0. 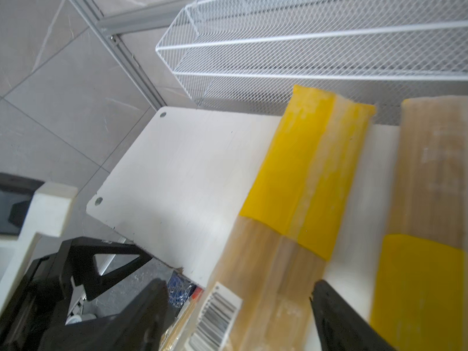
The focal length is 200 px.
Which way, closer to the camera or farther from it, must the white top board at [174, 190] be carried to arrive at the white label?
closer
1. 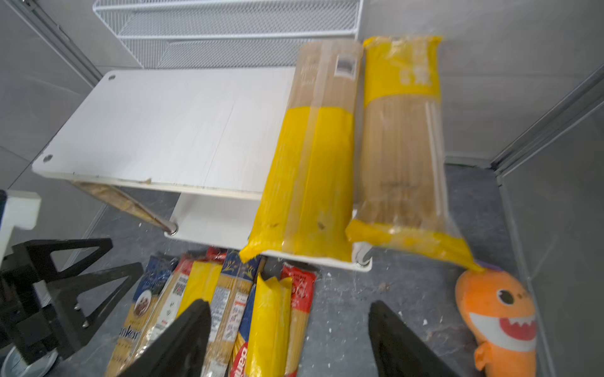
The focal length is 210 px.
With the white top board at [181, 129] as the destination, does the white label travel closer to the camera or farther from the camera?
closer
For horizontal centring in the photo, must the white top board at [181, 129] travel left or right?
right
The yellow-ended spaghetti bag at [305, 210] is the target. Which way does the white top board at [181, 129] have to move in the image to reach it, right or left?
right
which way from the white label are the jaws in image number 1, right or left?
right
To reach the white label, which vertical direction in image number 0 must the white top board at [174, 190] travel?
down
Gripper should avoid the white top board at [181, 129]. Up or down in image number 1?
down
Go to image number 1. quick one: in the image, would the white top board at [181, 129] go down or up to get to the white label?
down
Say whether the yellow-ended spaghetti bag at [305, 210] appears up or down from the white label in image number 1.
up
